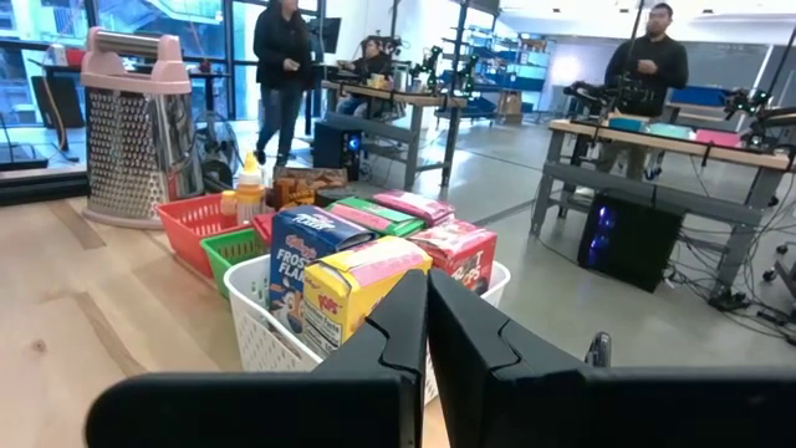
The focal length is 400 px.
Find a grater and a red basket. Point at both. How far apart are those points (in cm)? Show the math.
Grater: pixel (144, 168), depth ≈ 53.1 cm
Red basket: pixel (192, 212), depth ≈ 49.2 cm
Difference in the image plane ≈ 10.2 cm
Depth difference = 53.1 - 49.2 = 3.9 cm
Distance = √(difference in the image plane² + depth difference²) = √(10.2² + 3.9²) = 10.9 cm
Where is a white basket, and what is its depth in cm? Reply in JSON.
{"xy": [275, 352], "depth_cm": 25.3}
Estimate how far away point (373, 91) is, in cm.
243.1
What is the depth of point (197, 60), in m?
3.387
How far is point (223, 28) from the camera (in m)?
3.385
